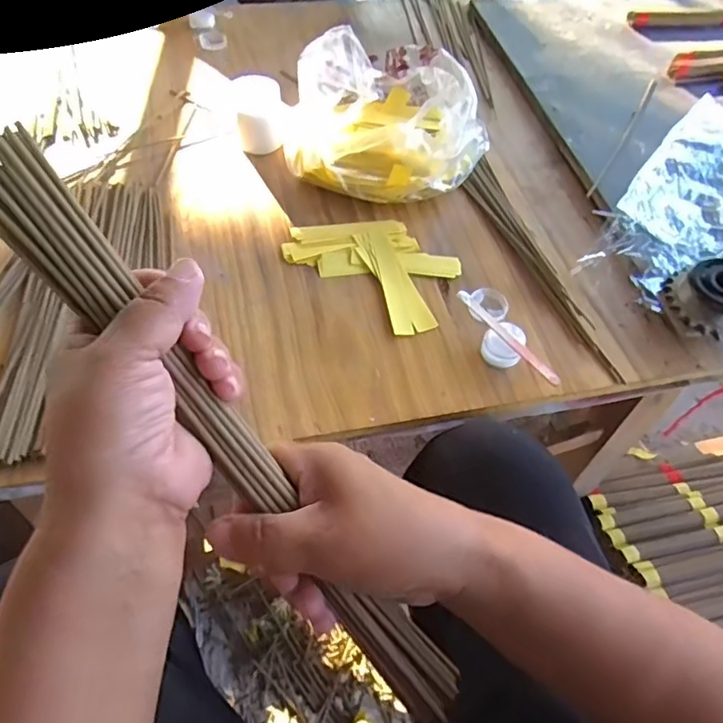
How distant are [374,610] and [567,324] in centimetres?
36.7

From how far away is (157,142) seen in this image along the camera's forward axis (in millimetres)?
672

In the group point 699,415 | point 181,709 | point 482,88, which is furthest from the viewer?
point 699,415

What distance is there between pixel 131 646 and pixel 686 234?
0.61 m

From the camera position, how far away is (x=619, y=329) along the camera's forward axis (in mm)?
551

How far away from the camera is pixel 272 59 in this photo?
80.6 cm

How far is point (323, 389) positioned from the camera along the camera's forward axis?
493mm

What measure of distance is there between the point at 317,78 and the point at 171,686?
24.44 inches

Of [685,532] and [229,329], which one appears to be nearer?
[229,329]

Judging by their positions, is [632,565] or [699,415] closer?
[632,565]

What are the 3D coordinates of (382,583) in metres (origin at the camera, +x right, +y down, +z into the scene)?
(0.009, 0.091, 0.233)

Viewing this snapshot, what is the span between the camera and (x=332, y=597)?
0.26 m

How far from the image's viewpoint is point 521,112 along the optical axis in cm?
75.0

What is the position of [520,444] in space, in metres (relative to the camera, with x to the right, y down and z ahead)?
(0.124, 0.065, 0.444)

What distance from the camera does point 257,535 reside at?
0.792 feet

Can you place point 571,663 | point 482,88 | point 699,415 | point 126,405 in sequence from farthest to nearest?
1. point 699,415
2. point 482,88
3. point 571,663
4. point 126,405

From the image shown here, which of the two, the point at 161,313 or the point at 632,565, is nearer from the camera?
the point at 161,313

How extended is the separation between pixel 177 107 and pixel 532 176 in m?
0.45

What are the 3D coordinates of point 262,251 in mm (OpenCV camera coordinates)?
(-101, -112, 580)

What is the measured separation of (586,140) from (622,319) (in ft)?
0.91

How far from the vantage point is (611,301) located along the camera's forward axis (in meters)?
0.57

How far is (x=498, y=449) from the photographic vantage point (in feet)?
1.44

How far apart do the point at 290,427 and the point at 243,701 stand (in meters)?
0.46
